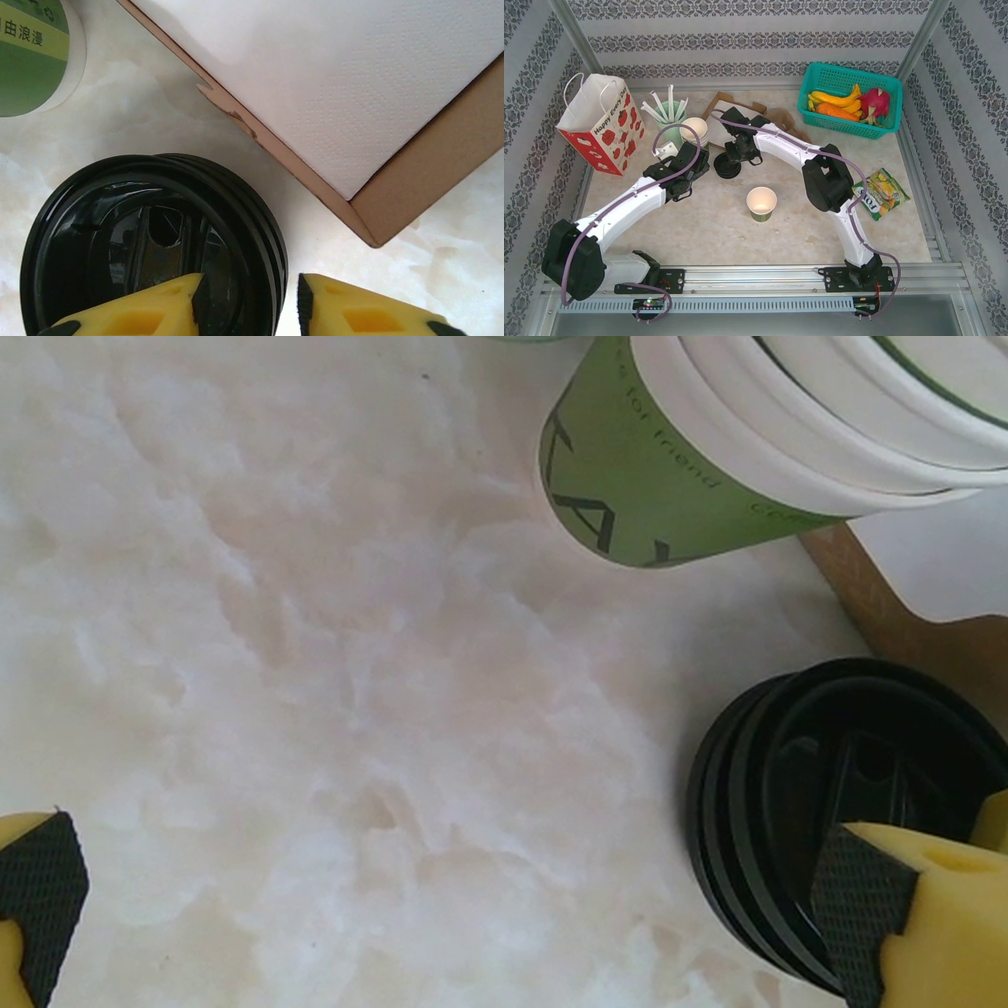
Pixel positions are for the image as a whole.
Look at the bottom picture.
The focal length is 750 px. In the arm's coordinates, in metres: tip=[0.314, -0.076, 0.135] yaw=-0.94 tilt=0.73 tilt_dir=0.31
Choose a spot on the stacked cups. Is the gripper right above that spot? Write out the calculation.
Stacked cups: at (666, 480)
Going straight down, the gripper lands at: (327, 802)
Offset right in the picture ≈ 0.064 m
Offset up in the picture ≈ 0.074 m
Picture right, in the arm's axes = (cos(yaw), sin(yaw)) = (cos(-0.94), sin(-0.94)) = (0.590, -0.808)
Picture up, in the arm's axes = (-sin(yaw), cos(yaw)) = (0.808, 0.590)
Move = offset right * picture right + offset up * picture up = 0.064 * (0.590, -0.808) + 0.074 * (0.808, 0.590) = (0.098, -0.008) m
Goal = tip + move = (0.314, -0.076) + (0.098, -0.008) = (0.412, -0.084) m
Distance to move = sqrt(0.098^2 + (-0.008)^2) = 0.098 m
Lined up (within 0.02 m)? 0.098 >= 0.02, so no
